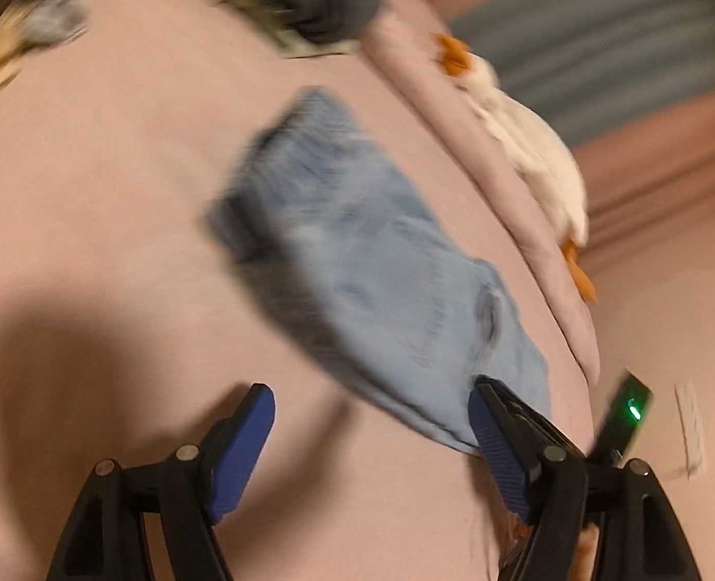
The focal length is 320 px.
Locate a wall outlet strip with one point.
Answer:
[690,424]

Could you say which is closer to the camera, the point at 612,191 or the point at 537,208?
the point at 537,208

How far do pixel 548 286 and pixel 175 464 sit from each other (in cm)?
73.9

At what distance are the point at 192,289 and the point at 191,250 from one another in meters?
0.02

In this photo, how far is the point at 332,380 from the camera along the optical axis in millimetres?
148

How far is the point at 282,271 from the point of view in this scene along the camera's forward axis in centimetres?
13.6

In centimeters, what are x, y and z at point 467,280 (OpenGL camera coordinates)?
(9.5, 0.9, -26.4)

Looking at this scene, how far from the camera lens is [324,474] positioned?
0.12m

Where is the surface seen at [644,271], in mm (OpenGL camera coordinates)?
(1499, 130, -1157)

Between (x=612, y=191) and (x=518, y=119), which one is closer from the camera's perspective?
(x=518, y=119)

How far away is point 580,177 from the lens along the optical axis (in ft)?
2.26

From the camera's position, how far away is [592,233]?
1.30 meters

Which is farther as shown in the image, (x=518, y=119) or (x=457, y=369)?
(x=518, y=119)

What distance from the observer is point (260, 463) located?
10.6cm

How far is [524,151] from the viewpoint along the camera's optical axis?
2.006ft

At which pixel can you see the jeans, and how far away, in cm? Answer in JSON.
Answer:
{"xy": [375, 279], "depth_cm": 18.2}

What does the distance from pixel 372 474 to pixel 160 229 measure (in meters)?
0.15

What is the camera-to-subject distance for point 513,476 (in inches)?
2.61

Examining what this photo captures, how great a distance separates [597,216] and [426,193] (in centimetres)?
145.3
